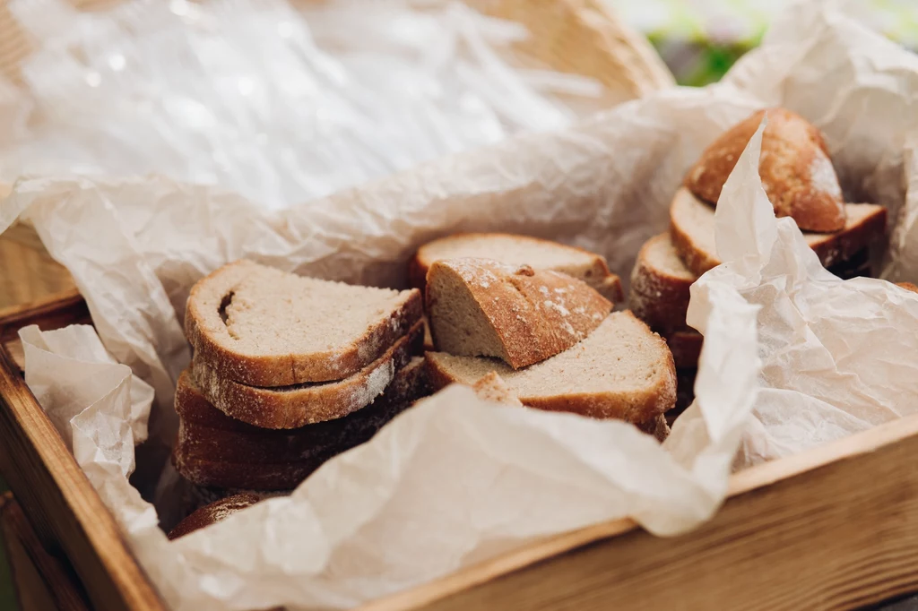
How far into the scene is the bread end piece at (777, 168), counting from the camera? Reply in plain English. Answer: The camera is 657 millimetres from the bread end piece at (777, 168).
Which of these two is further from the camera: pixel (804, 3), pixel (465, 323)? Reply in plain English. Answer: Pixel (804, 3) is more distant.
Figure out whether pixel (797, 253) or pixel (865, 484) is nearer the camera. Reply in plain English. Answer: Pixel (865, 484) is the nearer one.
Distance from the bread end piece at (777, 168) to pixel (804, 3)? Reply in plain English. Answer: About 146 millimetres apart.
